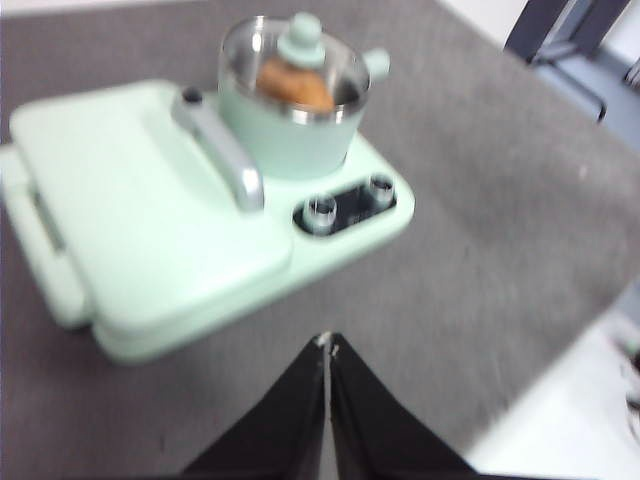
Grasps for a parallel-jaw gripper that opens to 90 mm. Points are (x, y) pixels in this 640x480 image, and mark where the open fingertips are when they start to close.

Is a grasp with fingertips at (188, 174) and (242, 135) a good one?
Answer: No

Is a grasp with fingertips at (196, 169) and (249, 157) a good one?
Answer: Yes

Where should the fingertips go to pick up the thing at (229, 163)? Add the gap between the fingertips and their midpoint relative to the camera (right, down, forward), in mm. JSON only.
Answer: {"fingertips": [[201, 183], [258, 161]], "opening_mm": 62, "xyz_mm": [-89, -63, 418]}

